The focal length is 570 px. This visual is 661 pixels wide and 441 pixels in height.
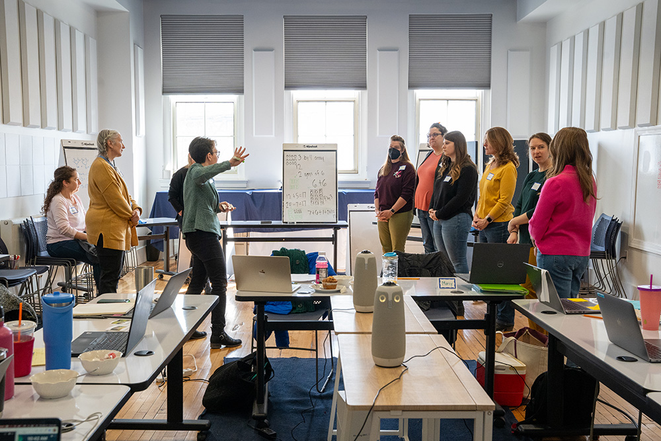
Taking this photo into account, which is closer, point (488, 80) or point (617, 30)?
point (617, 30)

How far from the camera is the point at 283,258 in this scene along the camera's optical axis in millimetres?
2693

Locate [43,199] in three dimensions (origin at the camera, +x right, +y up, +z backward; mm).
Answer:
(-2925, 215, -5773)

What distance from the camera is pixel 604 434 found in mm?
2684

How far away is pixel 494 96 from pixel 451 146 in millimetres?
3696

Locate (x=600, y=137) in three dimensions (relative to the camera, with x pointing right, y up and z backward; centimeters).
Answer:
(287, 88, -602)

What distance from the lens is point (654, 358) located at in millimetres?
1768

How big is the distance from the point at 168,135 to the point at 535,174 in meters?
5.41

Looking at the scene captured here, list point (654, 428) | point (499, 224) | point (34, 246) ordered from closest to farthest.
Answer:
point (654, 428)
point (499, 224)
point (34, 246)

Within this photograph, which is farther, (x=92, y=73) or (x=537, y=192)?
(x=92, y=73)

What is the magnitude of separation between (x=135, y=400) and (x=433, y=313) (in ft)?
5.77

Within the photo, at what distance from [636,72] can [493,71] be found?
2551 mm

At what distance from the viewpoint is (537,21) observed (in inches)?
296

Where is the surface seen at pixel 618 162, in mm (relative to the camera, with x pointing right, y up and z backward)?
(2882, 576, -5676)

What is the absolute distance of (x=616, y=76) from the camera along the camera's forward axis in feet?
18.3

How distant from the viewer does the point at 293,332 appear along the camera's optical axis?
4.49 metres

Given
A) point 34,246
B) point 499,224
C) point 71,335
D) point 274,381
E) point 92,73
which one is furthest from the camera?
point 92,73

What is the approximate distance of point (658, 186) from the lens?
4.95 meters

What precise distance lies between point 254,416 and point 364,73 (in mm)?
5718

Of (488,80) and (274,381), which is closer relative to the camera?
(274,381)

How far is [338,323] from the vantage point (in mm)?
2219

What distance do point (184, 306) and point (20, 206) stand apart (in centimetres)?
363

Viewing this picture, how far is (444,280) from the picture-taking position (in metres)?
2.98
